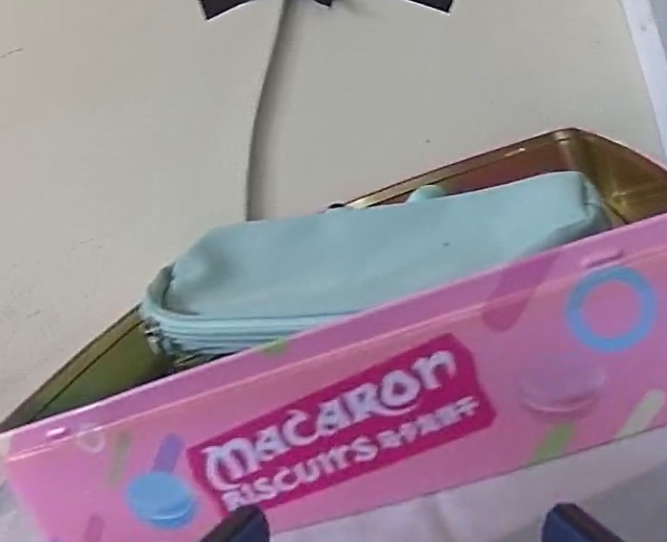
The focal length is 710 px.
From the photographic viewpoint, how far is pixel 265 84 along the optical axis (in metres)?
0.532

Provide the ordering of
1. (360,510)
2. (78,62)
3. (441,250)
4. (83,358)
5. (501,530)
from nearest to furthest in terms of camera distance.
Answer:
(501,530), (360,510), (441,250), (83,358), (78,62)

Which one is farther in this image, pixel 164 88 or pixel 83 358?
pixel 164 88

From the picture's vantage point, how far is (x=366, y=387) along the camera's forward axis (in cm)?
22.4

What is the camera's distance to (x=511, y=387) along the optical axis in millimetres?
217

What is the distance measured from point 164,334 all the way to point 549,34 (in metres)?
0.410

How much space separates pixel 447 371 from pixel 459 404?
0.012 metres

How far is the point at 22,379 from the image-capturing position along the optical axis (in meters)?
0.551

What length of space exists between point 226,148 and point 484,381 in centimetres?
36.9

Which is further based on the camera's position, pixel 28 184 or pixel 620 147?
pixel 28 184

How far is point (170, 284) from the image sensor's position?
0.346 meters

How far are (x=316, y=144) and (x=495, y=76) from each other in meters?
0.154

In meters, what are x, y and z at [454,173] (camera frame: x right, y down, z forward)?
(0.084, -0.070, 0.494)

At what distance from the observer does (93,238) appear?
0.539m

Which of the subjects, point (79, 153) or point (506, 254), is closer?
point (506, 254)

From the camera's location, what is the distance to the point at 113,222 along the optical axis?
53.8 cm

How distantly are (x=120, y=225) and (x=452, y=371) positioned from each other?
1.266 ft

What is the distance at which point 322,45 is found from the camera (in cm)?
53.2

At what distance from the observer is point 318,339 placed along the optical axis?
0.222m

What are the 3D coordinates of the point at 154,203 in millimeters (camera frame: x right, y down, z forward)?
(-139, -53, 540)

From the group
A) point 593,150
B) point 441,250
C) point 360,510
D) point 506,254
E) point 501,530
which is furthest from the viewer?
point 593,150

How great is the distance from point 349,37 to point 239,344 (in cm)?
32.3

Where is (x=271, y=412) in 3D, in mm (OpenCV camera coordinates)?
(-21, 46, 232)
